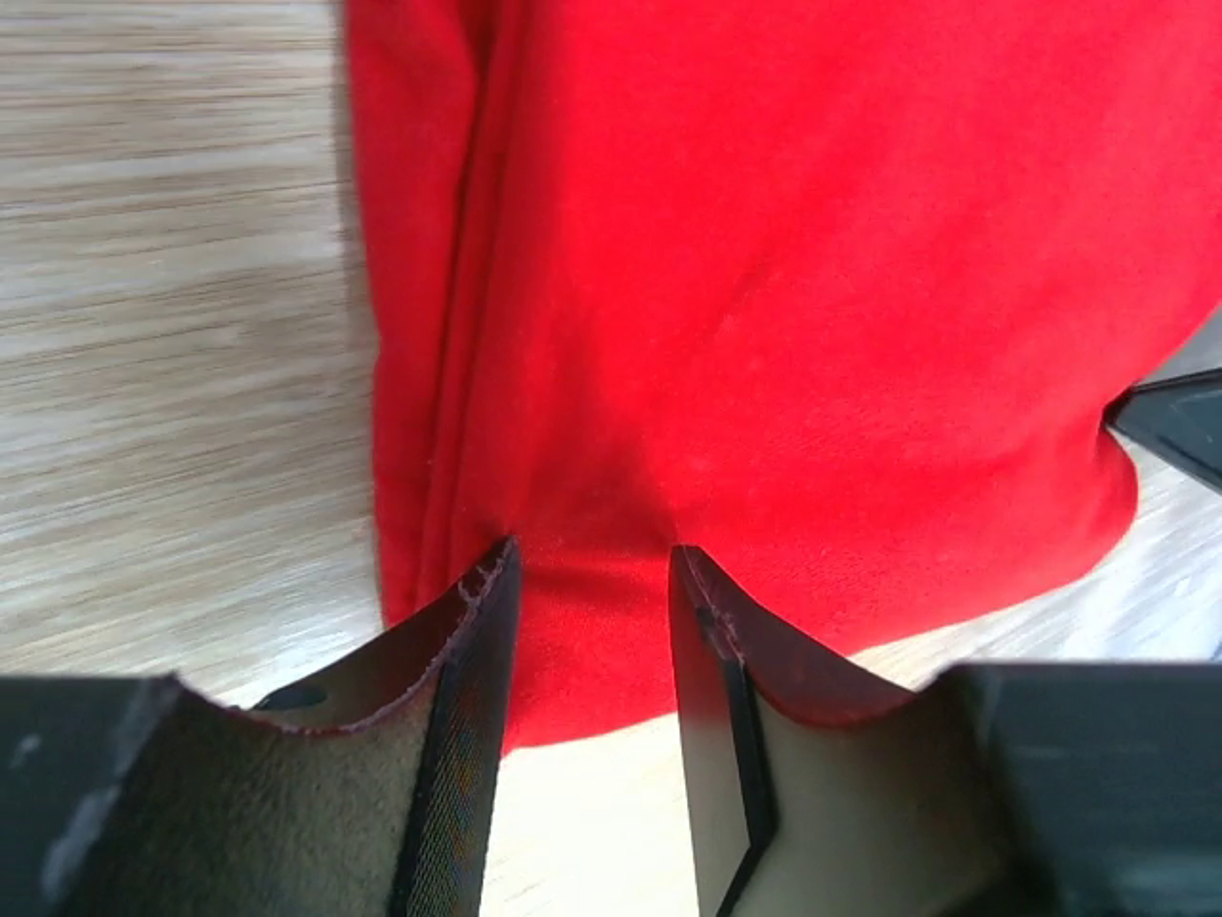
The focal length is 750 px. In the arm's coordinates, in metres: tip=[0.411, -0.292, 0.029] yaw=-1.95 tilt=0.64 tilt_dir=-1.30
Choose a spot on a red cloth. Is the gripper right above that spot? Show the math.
Red cloth: at (783, 285)
Where the gripper would land: (582, 541)
Error right in the picture ≈ 0.045 m
Error up in the picture ≈ 0.047 m
Picture right, in the arm's axes = (cos(yaw), sin(yaw)) = (cos(-1.95), sin(-1.95)) = (-0.370, -0.929)
Picture up, in the arm's axes = (-sin(yaw), cos(yaw)) = (0.929, -0.370)
Move = error right · picture right + error up · picture up = 0.045 · (-0.370, -0.929) + 0.047 · (0.929, -0.370) = (0.027, -0.059) m
Goal = tip + move = (0.411, -0.292) + (0.027, -0.059) = (0.438, -0.351) m
Distance to move = √(0.027² + (-0.059)²) = 0.065 m
Lined up (within 0.02 m)? 0.065 ≥ 0.02, so no
